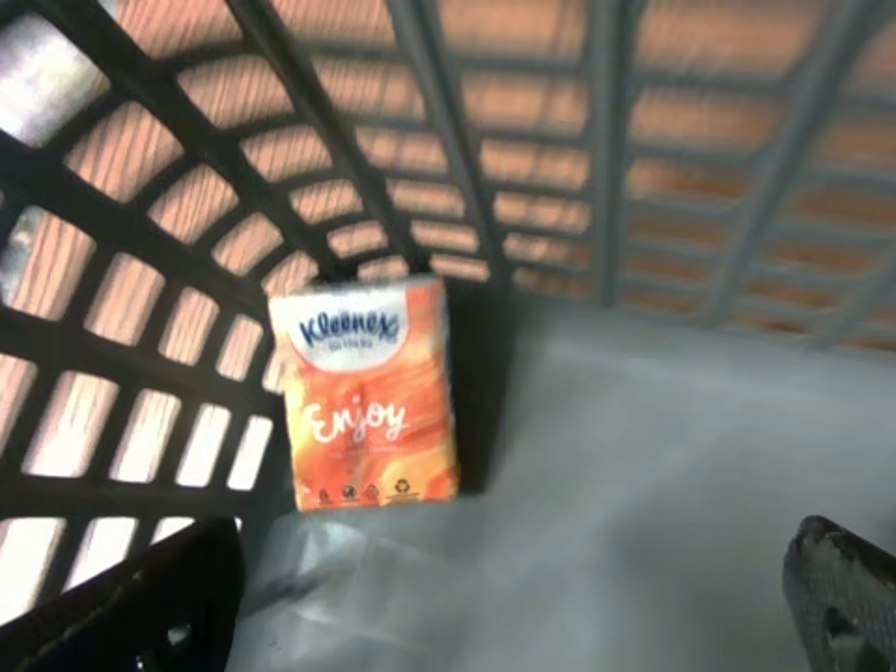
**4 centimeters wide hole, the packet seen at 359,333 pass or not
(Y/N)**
N

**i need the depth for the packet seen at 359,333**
19.3 centimeters

